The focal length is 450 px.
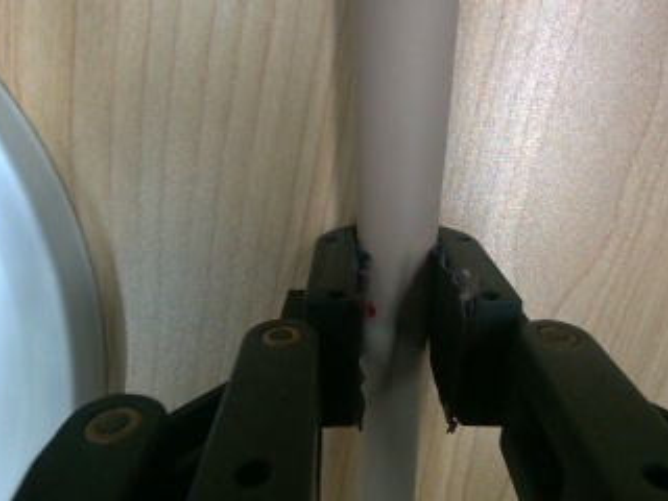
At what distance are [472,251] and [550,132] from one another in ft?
0.134

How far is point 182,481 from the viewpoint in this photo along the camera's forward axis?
63mm

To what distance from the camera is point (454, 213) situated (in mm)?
106

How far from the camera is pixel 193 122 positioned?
10.7 cm

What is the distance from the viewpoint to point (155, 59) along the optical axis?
10.4 cm

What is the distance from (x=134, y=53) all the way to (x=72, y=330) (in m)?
0.066

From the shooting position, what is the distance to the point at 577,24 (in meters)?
0.097

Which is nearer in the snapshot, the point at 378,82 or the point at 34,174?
the point at 378,82

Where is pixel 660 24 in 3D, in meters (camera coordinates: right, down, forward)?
(0.071, -0.050, 0.096)

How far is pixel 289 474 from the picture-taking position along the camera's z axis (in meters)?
0.049

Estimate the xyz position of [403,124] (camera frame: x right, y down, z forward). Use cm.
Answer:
(1.2, -2.1, 7.6)

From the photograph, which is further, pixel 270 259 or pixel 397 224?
pixel 270 259

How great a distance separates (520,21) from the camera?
0.320 ft

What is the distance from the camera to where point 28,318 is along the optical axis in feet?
0.349

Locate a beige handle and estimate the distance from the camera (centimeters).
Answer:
[399, 157], 7.7 centimeters

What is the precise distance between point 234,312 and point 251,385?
0.176ft

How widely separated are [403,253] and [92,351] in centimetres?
8.2
